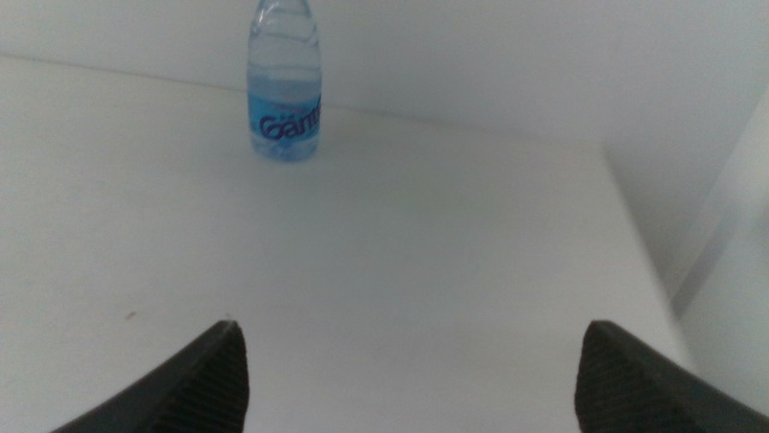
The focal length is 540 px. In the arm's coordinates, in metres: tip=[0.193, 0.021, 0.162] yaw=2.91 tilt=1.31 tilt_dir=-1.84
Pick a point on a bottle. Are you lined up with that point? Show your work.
Bottle: at (284, 52)
Spot straight below the gripper: below the picture
Gap right in the picture ≈ -0.083 m
Gap up in the picture ≈ 0.374 m
Picture right, in the arm's axes = (cos(yaw), sin(yaw)) = (cos(2.91), sin(2.91)) = (-0.973, 0.230)
Picture up, in the arm's axes = (-sin(yaw), cos(yaw)) = (-0.230, -0.973)
Move = gap right * picture right + gap up * picture up = -0.083 * (-0.973, 0.230) + 0.374 * (-0.230, -0.973) = (-0.005, -0.383) m
New position = tip + move = (0.193, 0.021) + (-0.005, -0.383) = (0.188, -0.362) m
Distance to move = sqrt((-0.005)^2 + (-0.383)^2) = 0.383 m
Lined up (within 0.02 m)? 0.383 >= 0.02, so no
